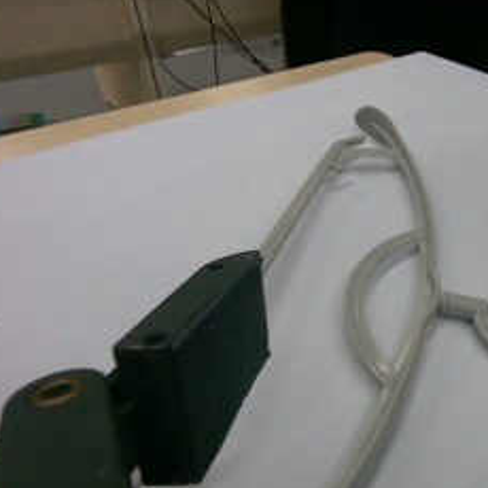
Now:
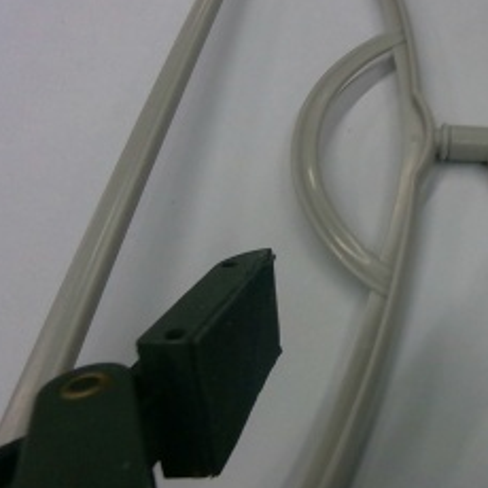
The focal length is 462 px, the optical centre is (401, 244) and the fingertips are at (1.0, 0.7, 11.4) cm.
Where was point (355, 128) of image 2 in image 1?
[387, 285]
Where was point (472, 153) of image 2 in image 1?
[462, 313]
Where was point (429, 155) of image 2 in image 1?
[434, 309]
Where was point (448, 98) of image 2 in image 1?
[451, 277]
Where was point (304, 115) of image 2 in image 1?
[357, 271]
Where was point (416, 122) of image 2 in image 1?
[428, 286]
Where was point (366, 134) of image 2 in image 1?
[393, 290]
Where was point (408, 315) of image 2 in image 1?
[407, 408]
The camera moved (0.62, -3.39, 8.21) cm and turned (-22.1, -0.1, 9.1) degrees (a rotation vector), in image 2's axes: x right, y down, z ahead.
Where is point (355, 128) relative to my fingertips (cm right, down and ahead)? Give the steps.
Match in image 1: (387, 285)
Lens distortion: small
Corrected for the turn = (387, 285) rotated by (22.1, 0.1, -9.1) degrees = (380, 105)
Disparity in x = 380 - 355 = 25 px
Pixels from centre = 380 - 401 = -21 px
Depth = (focal length · move right - pixels from centre · move ahead) / disparity = (462 · 0.62 - (-21) · 8.21) / 25 = (286.44 - (-172.41)) / 25 = 458.85 / 25 = 18.4 cm
Right of the camera = (x - centre x) · depth / focal length = (355 - 401) · 18.4 / 462 = -1.8 cm
Down from the camera = (y - centre y) · depth / focal length = (128 - 244) · 18.4 / 462 = -4.6 cm
Offset = (right, down, depth) - fingertips = (-1.8, -4.6, 18.4) - (1.0, 0.7, 11.4) = (-2.8, -5.3, 7.0) cm
Between the fingers? no
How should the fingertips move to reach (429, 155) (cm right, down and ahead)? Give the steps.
Match in image 1: (434, 309)
Lens distortion: small
Corrected for the turn = (434, 309) rotated by (22.1, 0.1, -9.1) degrees = (431, 122)
Disparity in y = 122 - 155 = -33 px
Pixels from centre = 122 - 244 = -122 px
Depth = (focal length · move down - pixels from centre · move ahead) / disparity = (462 · (-3.39) - (-122) · 8.21) / (-33) = (-1566.18 - (-1001.62)) / (-33) = -564.56 / (-33) = 17.1 cm
Right of the camera = (x - centre x) · depth / focal length = (429 - 401) · 17.1 / 462 = 1.0 cm
Down from the camera = (y - centre y) · depth / focal length = (155 - 244) · 17.1 / 462 = -3.3 cm
Offset = (right, down, depth) - fingertips = (1.0, -3.3, 17.1) - (1.0, 0.7, 11.4) = (0.0, -4.0, 5.7) cm
Between the fingers? no
